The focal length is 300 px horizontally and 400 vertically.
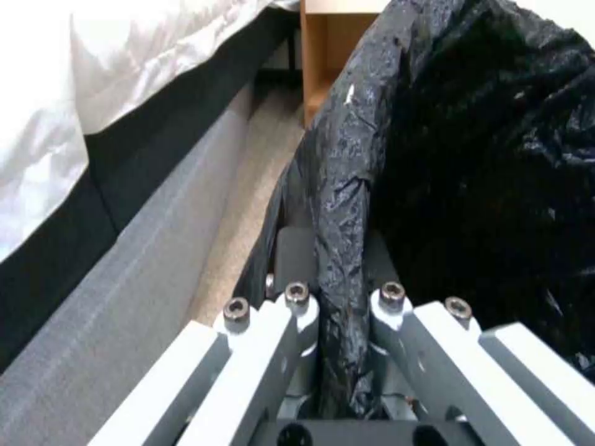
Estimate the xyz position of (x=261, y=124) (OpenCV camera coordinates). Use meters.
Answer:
(-0.125, -0.262, 1.071)

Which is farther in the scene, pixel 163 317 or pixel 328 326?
pixel 163 317

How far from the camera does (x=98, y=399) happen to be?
0.376m

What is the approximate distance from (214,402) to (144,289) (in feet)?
1.411

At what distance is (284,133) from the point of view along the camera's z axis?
3.346 feet

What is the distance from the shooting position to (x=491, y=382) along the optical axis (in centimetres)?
6.3

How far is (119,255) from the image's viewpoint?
40.8cm

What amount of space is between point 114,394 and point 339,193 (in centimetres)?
43.5

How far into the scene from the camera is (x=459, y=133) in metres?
0.174

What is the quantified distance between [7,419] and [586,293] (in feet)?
1.596

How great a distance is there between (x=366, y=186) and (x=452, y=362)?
0.048 metres

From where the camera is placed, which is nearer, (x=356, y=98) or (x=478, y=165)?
(x=356, y=98)

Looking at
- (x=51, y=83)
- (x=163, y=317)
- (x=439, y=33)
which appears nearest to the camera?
(x=439, y=33)

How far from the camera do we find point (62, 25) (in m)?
0.253

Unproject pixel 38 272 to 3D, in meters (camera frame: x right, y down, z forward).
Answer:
(-0.270, 0.039, 0.311)

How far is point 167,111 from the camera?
47.5cm

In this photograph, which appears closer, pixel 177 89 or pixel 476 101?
pixel 476 101

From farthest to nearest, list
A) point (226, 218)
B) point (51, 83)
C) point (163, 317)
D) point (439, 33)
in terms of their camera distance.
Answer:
point (226, 218) > point (163, 317) > point (51, 83) > point (439, 33)

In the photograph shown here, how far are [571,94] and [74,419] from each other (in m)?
0.498

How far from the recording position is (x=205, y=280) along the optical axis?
624 millimetres

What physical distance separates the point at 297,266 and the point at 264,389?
0.038 metres

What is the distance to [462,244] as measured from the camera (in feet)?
0.706

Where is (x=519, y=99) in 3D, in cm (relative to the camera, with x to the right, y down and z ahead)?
(12.2, -5.1, 16.4)
